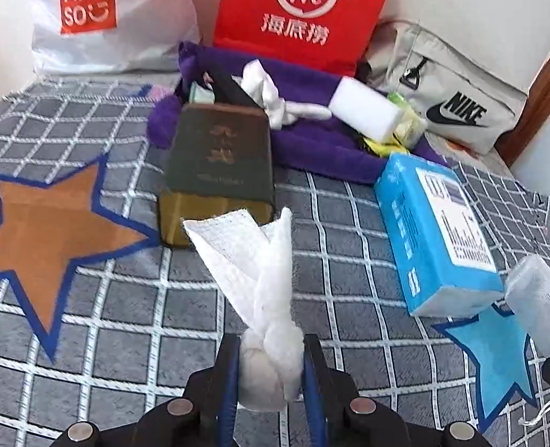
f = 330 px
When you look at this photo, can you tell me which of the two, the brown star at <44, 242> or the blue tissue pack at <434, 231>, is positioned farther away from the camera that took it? It would be the blue tissue pack.
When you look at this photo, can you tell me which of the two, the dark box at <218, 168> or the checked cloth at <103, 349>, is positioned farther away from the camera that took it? It would be the dark box.
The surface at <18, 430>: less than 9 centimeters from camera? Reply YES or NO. NO
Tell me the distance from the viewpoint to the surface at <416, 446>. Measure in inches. It's roughly 2.3 inches from the lens.
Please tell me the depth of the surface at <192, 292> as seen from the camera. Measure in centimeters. I'd estimate 22.3 centimeters.
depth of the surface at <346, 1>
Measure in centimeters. Maybe 38.4 centimeters.
